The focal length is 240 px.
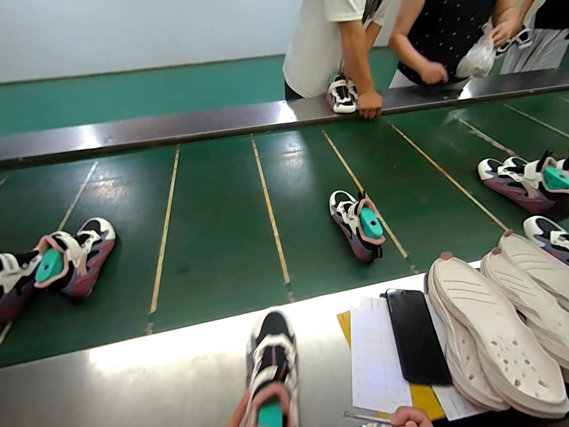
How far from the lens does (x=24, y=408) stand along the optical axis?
412 mm

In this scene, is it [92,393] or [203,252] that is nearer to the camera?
[92,393]

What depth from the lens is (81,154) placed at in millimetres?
988

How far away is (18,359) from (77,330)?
9.6cm

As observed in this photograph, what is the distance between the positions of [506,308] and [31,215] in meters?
1.231

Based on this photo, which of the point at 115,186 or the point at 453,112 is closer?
the point at 115,186

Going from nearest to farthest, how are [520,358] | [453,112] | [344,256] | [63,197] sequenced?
[520,358]
[344,256]
[63,197]
[453,112]

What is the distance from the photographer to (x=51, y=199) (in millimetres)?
792

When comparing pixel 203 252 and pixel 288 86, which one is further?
pixel 288 86

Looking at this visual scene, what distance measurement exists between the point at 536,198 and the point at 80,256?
1.184 meters

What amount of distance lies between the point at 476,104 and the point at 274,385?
1.391 m

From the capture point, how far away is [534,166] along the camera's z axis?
2.160ft

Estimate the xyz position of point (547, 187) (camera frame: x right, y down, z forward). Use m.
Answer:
(0.704, -0.070, 0.644)

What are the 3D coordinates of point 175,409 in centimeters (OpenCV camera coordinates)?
(-18.1, 32.7, 40.1)

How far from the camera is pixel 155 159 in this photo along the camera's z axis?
0.940 metres

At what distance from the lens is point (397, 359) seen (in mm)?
433

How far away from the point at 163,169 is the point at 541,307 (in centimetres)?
108.3

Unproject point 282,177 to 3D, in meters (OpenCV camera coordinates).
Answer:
(-0.008, -0.126, 0.849)

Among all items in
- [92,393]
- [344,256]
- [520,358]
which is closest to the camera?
[520,358]

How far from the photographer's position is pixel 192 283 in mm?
589

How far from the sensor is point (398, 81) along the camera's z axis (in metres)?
1.315

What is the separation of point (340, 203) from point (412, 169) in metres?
0.348

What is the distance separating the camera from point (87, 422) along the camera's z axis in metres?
0.392
